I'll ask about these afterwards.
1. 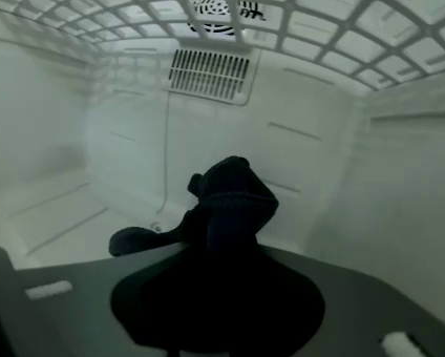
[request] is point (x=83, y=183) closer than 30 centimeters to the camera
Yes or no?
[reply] yes
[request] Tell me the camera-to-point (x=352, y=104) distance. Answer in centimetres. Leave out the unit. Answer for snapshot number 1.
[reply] 13
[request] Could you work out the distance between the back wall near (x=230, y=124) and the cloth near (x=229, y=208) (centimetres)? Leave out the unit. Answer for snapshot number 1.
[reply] 10
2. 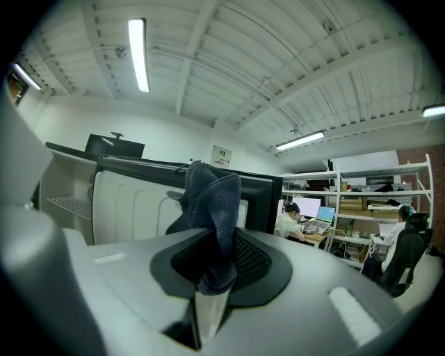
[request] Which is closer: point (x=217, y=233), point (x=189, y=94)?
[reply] point (x=217, y=233)
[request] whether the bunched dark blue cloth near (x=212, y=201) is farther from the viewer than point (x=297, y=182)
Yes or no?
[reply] no
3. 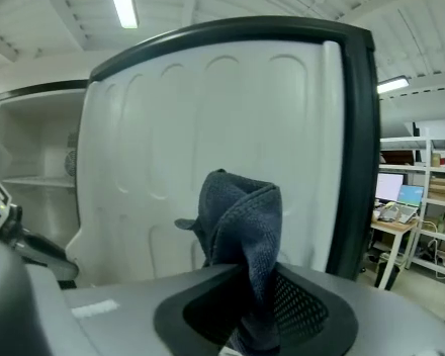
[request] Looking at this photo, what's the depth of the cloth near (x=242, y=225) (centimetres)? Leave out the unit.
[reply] 9
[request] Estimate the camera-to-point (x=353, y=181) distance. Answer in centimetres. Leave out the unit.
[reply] 9
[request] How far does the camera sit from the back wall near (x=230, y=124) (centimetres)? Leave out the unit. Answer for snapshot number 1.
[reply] 16
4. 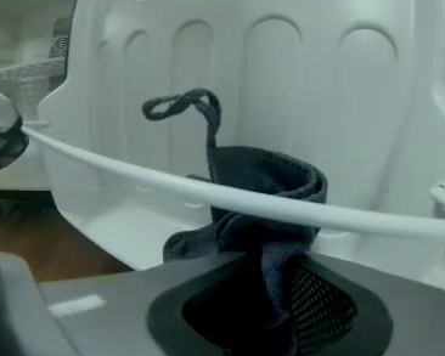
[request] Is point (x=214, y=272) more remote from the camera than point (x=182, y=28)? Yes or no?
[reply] no
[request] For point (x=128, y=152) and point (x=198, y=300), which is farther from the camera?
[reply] point (x=128, y=152)
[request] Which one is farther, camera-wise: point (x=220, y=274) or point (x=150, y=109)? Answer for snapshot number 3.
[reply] point (x=150, y=109)
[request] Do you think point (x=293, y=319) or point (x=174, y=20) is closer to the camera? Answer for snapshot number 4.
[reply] point (x=293, y=319)
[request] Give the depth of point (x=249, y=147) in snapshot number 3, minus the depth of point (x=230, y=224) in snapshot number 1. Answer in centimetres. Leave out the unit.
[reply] 3
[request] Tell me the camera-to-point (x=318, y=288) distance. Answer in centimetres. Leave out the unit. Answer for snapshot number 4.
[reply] 7
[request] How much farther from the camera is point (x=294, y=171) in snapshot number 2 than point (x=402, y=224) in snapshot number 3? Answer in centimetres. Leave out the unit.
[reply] 310
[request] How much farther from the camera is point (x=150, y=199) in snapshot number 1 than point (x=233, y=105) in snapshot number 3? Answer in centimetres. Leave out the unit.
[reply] 7
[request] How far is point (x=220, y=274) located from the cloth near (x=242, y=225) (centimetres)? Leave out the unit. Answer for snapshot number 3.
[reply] 3
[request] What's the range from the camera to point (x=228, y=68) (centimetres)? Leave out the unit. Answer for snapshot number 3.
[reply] 13
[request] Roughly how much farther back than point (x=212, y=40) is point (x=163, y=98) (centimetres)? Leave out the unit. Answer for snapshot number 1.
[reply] 5
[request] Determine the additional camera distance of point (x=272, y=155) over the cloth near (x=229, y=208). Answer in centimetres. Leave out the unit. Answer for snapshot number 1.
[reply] 6
